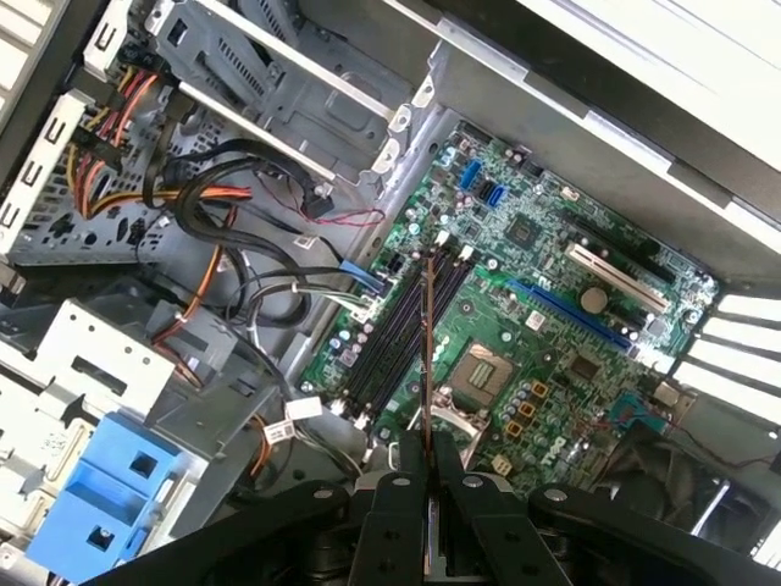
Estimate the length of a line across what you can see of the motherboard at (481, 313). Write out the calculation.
Real size ≈ 23.9 cm
Endpoints: (379, 251), (643, 412)
Apparent size = √((643 − 379)² + (412 − 251)²) = 309 px
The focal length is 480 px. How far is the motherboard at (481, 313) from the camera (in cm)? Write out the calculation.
Depth = focal length × real size / apparent size = 480 × 23.9 / 309 = 37.1 cm
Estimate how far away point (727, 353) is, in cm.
33.5
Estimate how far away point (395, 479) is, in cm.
11.8
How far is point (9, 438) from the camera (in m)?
0.234
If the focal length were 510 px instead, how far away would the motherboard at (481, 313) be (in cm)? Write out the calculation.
Depth = focal length × real size / apparent size = 510 × 23.9 / 309 = 39.4 cm
